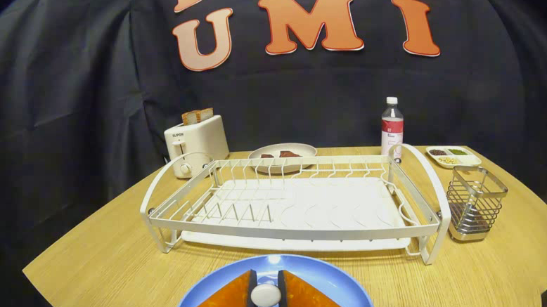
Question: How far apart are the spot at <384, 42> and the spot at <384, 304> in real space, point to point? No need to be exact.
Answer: approx. 84 cm

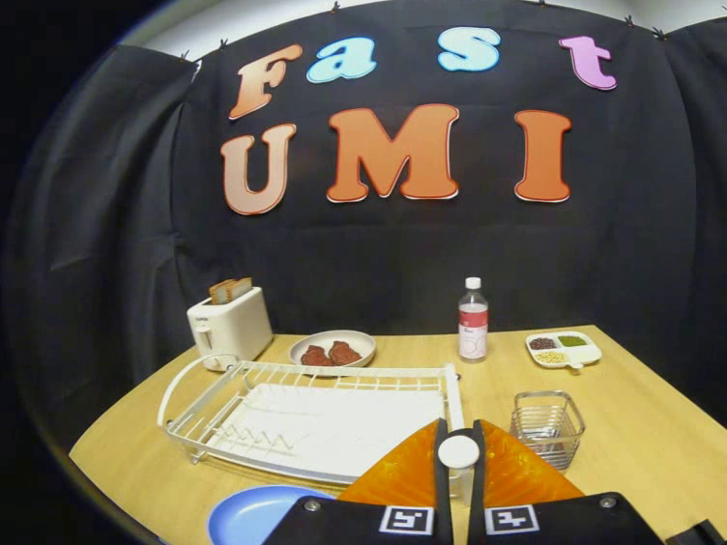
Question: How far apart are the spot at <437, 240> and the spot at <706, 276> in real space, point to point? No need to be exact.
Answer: approx. 81 cm

